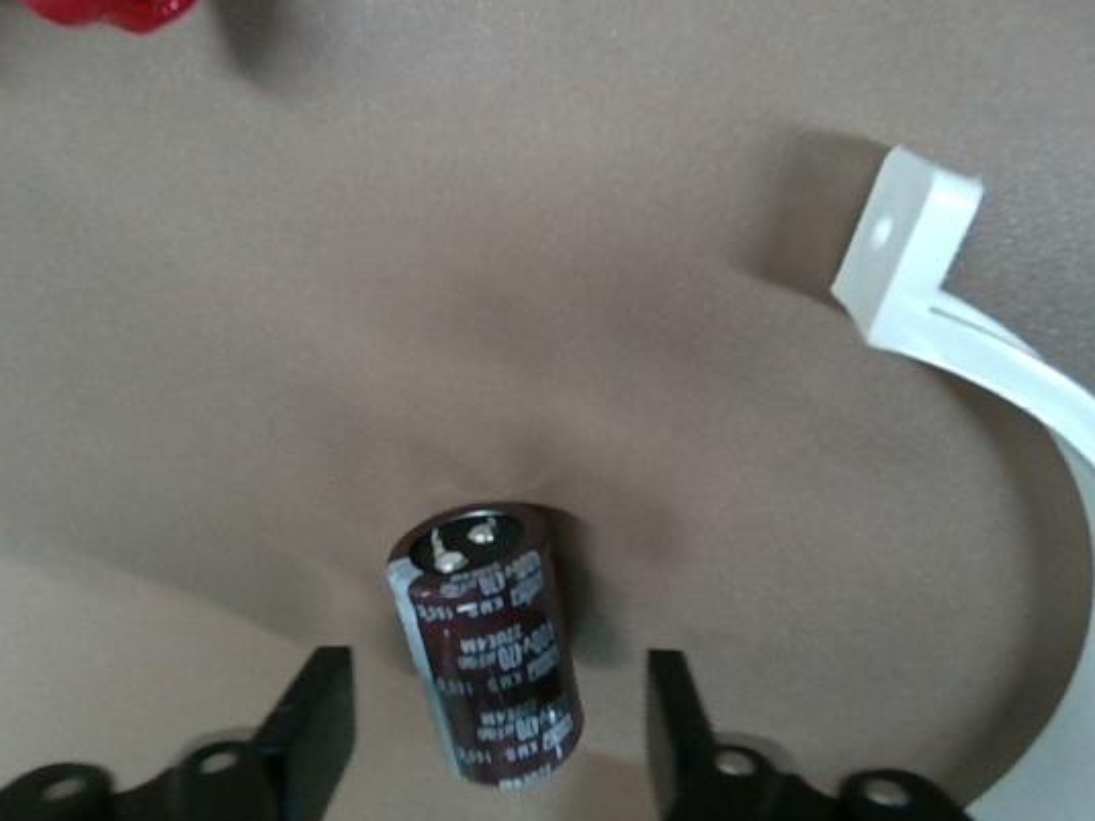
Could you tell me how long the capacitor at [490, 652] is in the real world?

0.054m.

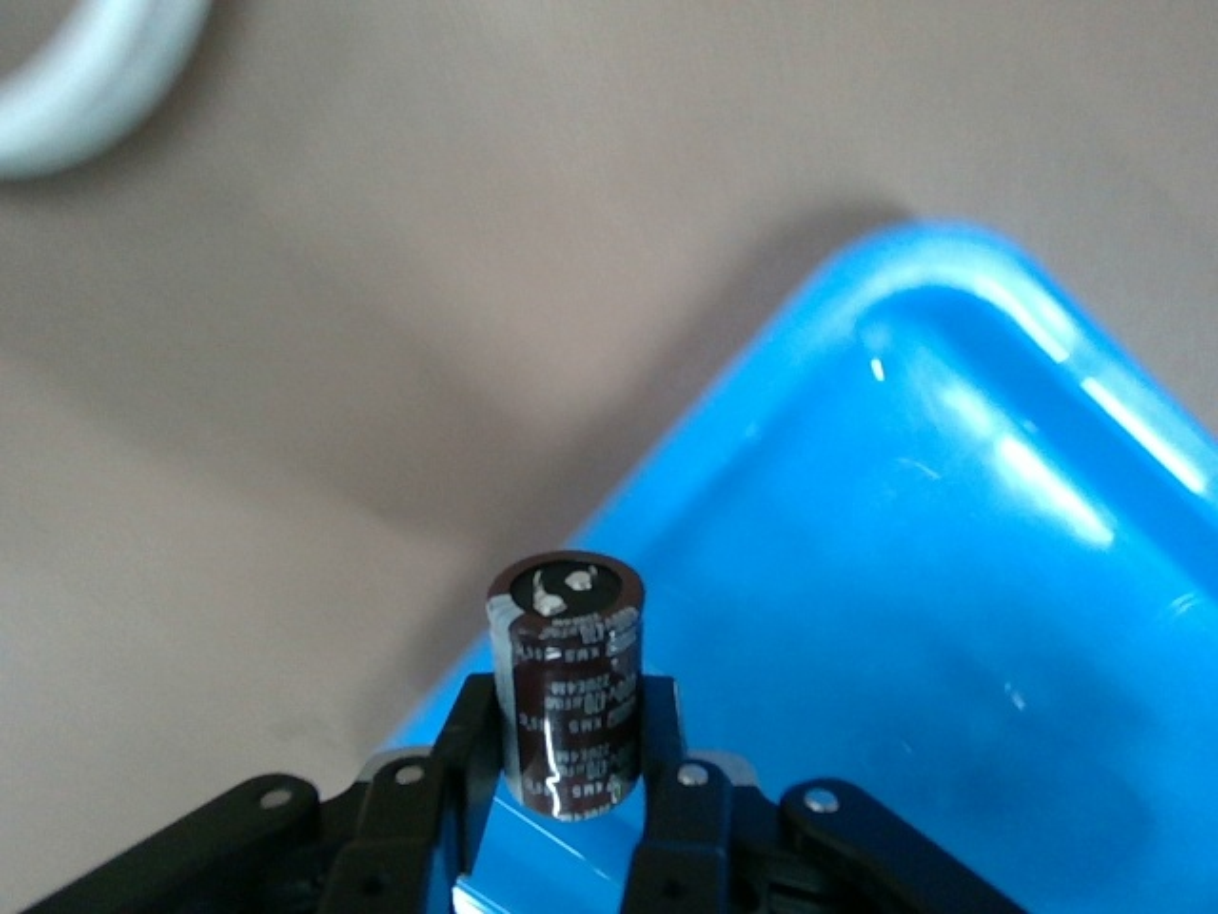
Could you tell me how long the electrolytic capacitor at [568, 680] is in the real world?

0.053m.

